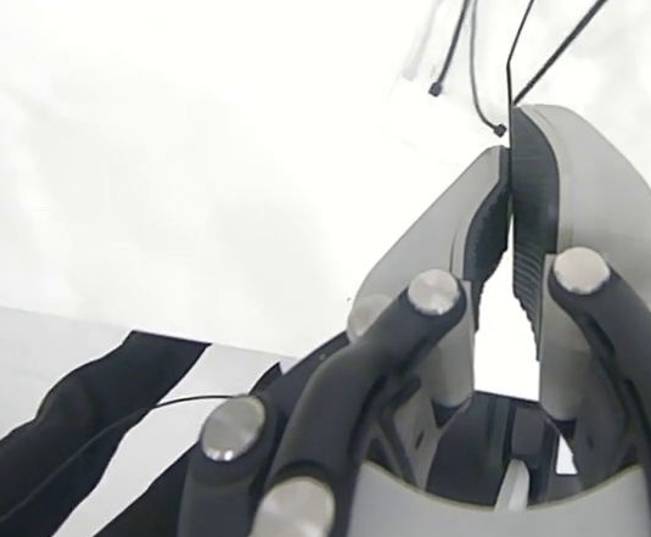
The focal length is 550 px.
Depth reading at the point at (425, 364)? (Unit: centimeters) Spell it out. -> eight centimetres
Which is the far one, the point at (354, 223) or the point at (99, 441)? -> the point at (99, 441)
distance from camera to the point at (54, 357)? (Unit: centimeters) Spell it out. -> two hundred one centimetres
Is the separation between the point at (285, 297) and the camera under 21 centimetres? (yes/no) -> no
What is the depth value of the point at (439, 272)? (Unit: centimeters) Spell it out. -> nine centimetres
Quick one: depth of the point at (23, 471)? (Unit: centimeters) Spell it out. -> one hundred two centimetres
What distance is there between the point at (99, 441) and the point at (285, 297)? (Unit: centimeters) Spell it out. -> eighty-six centimetres
